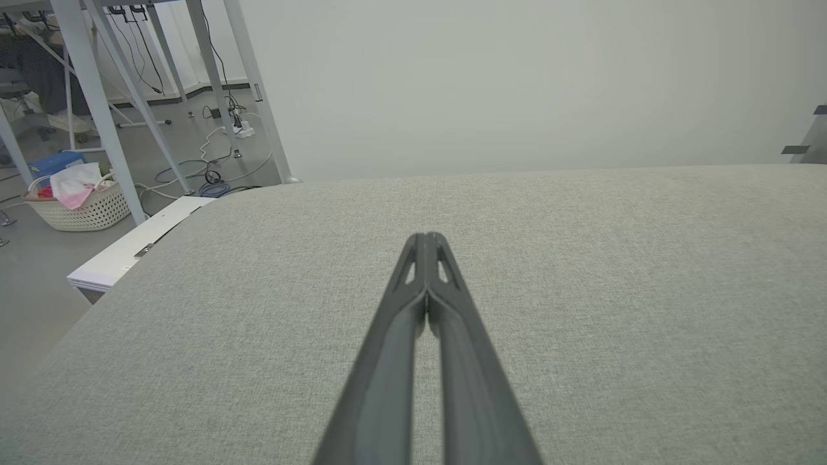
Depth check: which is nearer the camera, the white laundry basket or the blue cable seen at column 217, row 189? the white laundry basket
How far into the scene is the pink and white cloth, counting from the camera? 104.7 cm
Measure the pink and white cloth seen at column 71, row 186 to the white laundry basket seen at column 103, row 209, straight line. 14.0 cm
